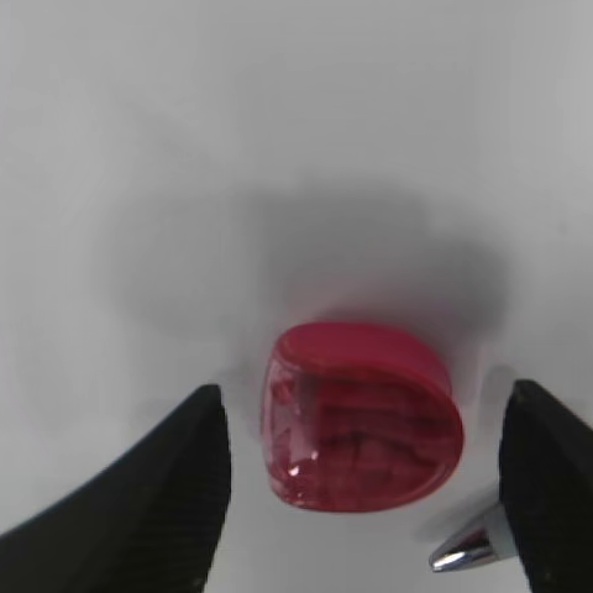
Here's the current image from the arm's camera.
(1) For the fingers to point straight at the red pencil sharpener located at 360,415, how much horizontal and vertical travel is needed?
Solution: Left: 1 mm, then down: 3 mm
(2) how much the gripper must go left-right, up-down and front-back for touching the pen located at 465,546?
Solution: Right: 24 mm, then down: 44 mm, then forward: 3 mm
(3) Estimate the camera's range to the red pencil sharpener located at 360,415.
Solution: 121 mm
